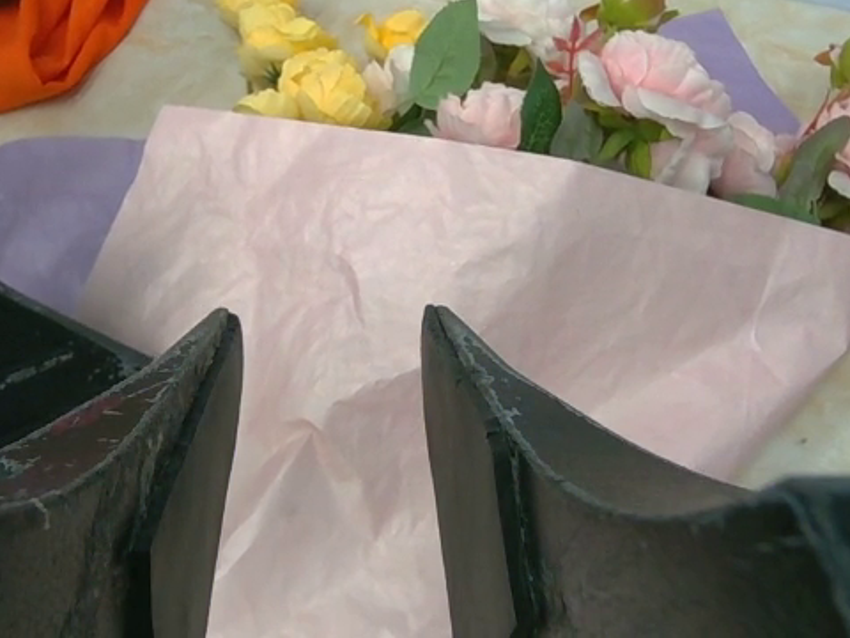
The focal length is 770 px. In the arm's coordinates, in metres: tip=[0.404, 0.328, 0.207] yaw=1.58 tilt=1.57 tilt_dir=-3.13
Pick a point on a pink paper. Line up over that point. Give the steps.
Pink paper: at (677, 305)
Going straight down, the gripper lands at: (434, 579)
Error right in the image ≈ 0.099 m
Error up in the image ≈ 0.070 m
Image right, in the arm's axes = (cos(yaw), sin(yaw)) = (cos(1.58), sin(1.58)) = (-0.009, 1.000)
Image up, in the arm's axes = (-sin(yaw), cos(yaw)) = (-1.000, -0.009)
Move = error right * image right + error up * image up = 0.099 * (-0.009, 1.000) + 0.070 * (-1.000, -0.009) = (-0.071, 0.098) m
Goal = tip + move = (0.404, 0.328) + (-0.071, 0.098) = (0.333, 0.426) m
Length of the move = sqrt((-0.071)^2 + 0.098^2) = 0.121 m
Lined up to begin with (within 0.02 m)? 0.121 >= 0.02, so no
